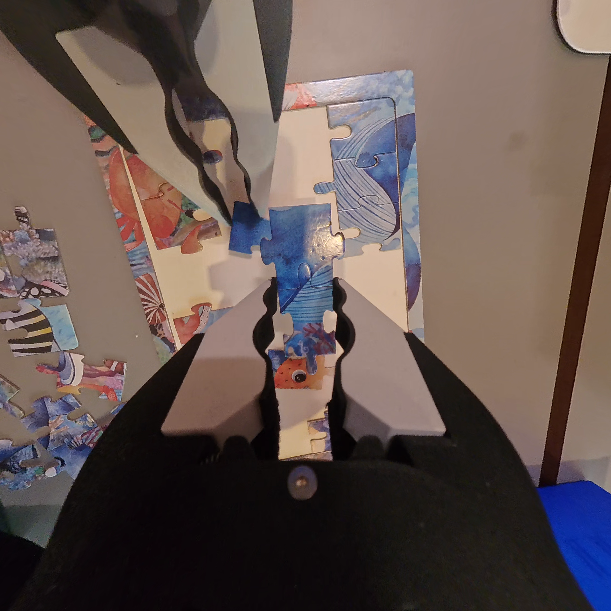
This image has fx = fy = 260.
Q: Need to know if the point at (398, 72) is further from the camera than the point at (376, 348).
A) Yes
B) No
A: A) Yes
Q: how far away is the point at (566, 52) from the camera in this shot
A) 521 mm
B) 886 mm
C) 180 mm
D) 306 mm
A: C) 180 mm
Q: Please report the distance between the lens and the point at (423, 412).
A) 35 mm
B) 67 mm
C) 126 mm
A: B) 67 mm
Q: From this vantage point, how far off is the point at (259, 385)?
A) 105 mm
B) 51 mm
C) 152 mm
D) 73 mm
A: D) 73 mm
